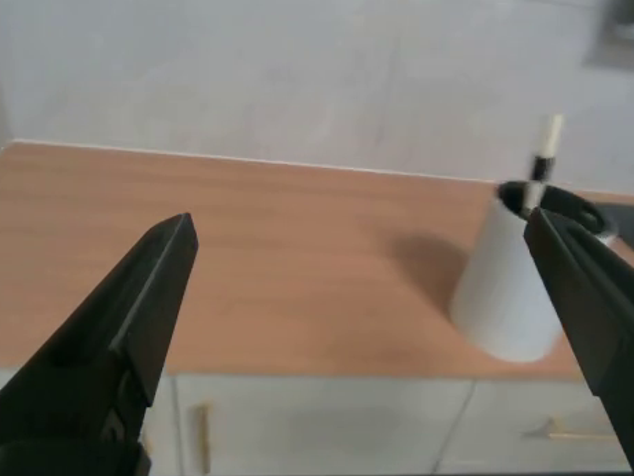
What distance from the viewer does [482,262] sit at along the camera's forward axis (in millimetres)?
562

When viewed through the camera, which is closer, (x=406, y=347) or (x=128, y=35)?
(x=406, y=347)

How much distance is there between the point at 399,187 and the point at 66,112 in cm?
72.8

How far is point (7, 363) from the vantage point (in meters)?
0.494

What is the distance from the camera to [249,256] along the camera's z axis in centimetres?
70.9

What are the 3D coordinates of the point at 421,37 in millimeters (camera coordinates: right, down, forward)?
(209, -403, 902)

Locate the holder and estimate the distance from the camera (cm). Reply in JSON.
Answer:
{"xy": [506, 290], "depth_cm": 54.0}

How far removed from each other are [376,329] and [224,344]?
201 millimetres

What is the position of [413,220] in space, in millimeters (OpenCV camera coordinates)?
(188, -34, 880)

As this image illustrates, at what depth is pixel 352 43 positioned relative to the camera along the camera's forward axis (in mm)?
902

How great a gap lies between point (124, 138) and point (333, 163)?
46.6cm

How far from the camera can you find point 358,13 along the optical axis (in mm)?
871

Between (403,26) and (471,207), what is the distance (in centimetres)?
39.3

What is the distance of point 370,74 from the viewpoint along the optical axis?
941mm

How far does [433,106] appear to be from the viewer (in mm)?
988

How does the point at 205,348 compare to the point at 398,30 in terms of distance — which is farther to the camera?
the point at 398,30

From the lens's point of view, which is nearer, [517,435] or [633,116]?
[517,435]

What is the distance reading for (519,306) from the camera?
1.773 feet
